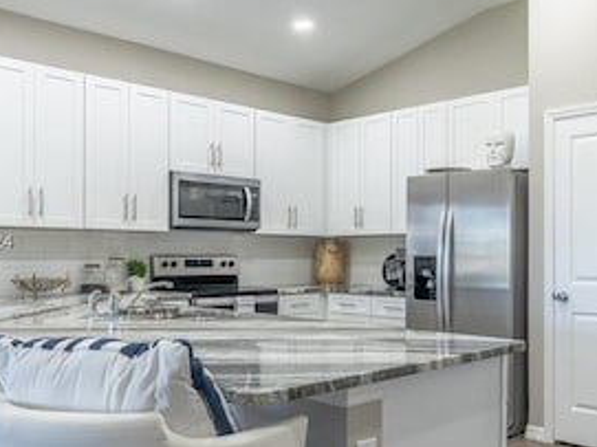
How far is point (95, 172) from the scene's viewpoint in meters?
4.90

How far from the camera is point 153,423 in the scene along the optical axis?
1384 mm

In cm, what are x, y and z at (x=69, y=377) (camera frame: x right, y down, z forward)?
(-49, 35, 160)

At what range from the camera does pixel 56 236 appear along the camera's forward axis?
16.6ft

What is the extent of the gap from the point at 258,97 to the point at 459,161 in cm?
198

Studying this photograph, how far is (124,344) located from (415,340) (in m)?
1.01

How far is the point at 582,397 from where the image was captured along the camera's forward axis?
147 inches

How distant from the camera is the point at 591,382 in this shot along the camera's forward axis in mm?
3688

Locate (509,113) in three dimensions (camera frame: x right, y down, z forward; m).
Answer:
(1.56, -0.82, 4.68)

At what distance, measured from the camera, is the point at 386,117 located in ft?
18.5

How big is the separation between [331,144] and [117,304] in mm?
3296

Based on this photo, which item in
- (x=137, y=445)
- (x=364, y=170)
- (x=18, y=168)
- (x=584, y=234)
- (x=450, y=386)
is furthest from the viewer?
(x=364, y=170)

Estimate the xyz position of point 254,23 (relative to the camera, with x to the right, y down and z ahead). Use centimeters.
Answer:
(-29, -150, 518)

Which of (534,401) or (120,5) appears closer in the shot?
(534,401)

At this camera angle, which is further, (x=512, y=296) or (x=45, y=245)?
(x=45, y=245)

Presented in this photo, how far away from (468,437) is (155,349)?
1046mm

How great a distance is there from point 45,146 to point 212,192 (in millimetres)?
1174

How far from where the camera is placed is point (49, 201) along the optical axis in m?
4.72

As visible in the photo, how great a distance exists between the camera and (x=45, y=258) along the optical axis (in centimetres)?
502

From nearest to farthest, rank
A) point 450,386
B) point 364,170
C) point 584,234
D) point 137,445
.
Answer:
point 137,445 → point 450,386 → point 584,234 → point 364,170

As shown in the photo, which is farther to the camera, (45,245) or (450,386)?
(45,245)

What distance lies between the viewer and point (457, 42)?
5.40 m

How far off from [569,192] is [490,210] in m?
0.53
